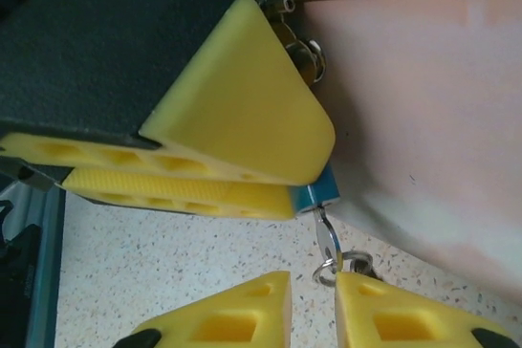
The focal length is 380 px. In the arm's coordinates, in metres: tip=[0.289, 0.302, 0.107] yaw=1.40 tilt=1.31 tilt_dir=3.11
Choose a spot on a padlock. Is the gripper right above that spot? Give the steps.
Padlock: pixel (316, 192)
Spot straight below the gripper: (312, 290)
Gap right in the picture ≈ 0.010 m
Gap up in the picture ≈ 0.015 m
Picture right, in the arm's axes = (cos(yaw), sin(yaw)) = (cos(1.40), sin(1.40)) = (0.170, 0.985)
Picture up, in the arm's axes = (-sin(yaw), cos(yaw)) = (-0.985, 0.170)
Move = gap right · picture right + gap up · picture up = 0.010 · (0.170, 0.985) + 0.015 · (-0.985, 0.170) = (-0.013, 0.012) m
Target = tip + move = (0.289, 0.302) + (-0.013, 0.012) = (0.276, 0.314) m
Distance to move = √((-0.013)² + 0.012²) = 0.018 m
Lined up (within 0.02 m)? 0.018 < 0.02, so yes
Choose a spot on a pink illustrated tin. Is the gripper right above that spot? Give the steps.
Pink illustrated tin: pixel (478, 108)
Spot straight below the gripper: (312, 290)
Gap right in the picture ≈ 0.049 m
Gap up in the picture ≈ 0.015 m
Picture right, in the arm's axes = (cos(yaw), sin(yaw)) = (cos(1.40), sin(1.40)) = (0.170, 0.985)
Picture up, in the arm's axes = (-sin(yaw), cos(yaw)) = (-0.985, 0.170)
Move = gap right · picture right + gap up · picture up = 0.049 · (0.170, 0.985) + 0.015 · (-0.985, 0.170) = (-0.006, 0.051) m
Target = tip + move = (0.289, 0.302) + (-0.006, 0.051) = (0.283, 0.353) m
Distance to move = √((-0.006)² + 0.051²) = 0.051 m
Lined up (within 0.02 m)? 0.051 ≥ 0.02, so no
